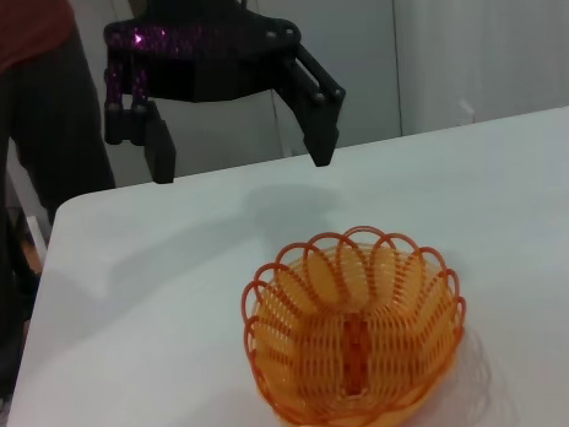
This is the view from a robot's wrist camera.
the basket near x=352, y=333 further than 20 centimeters from cam
Reply YES or NO. YES
Looking at this photo, is the point at x=248, y=178 farther from the camera than the point at x=58, y=422? Reply YES or NO. YES
How far away from the viewer does the point at x=112, y=313 sit? ~56.9 centimeters
At what distance from the camera does the point at x=234, y=323 appear? ~53.9 centimeters
Length of the straight line joining the basket near x=352, y=333 and the point at x=323, y=329? ~2.3 centimeters
